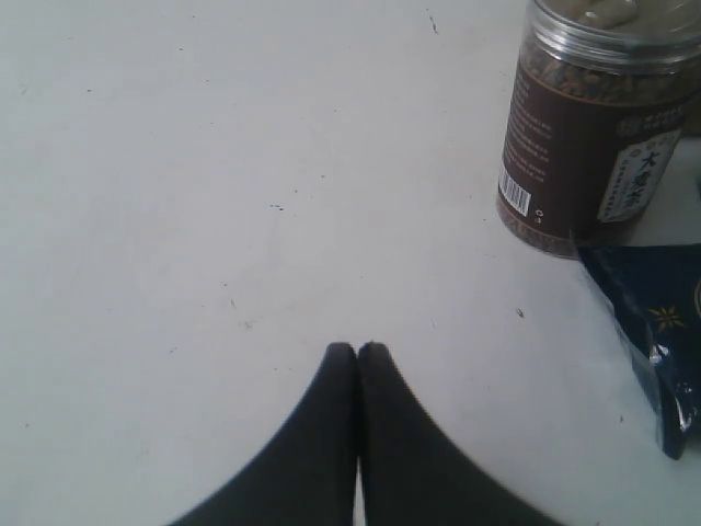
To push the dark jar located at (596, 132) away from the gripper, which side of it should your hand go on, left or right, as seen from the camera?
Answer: left
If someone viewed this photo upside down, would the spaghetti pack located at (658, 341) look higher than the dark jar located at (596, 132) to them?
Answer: yes
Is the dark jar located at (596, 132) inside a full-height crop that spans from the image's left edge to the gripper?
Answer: no
